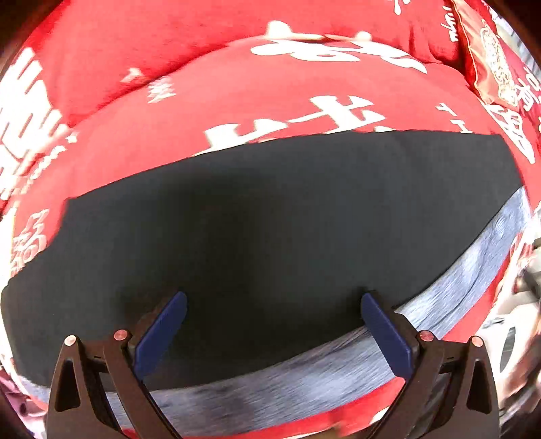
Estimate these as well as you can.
[request] Are the camera and the spot at (401,255) less than 7 centimeters apart?
[reply] no
[request] Camera-to-spot at (262,259) range?
[reply] around 11.0 centimeters
[request] How long would a straight line from the spot at (139,229) to the pants seen at (271,220) be?
[reply] around 8.5 centimeters
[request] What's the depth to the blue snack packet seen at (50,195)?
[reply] I can't find the blue snack packet in this picture.
